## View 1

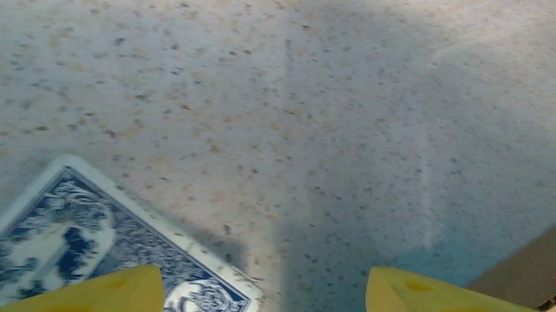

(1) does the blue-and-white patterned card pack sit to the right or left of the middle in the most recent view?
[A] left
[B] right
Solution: A
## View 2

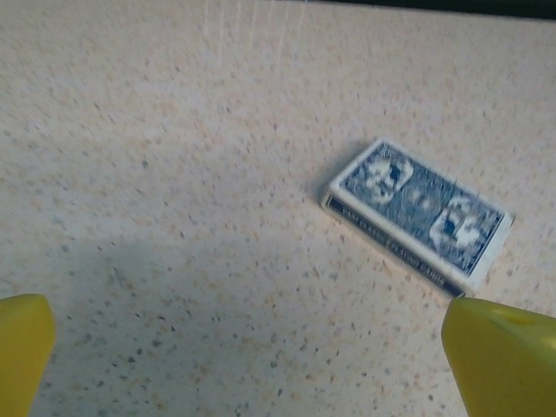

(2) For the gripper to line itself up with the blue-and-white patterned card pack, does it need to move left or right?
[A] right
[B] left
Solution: A
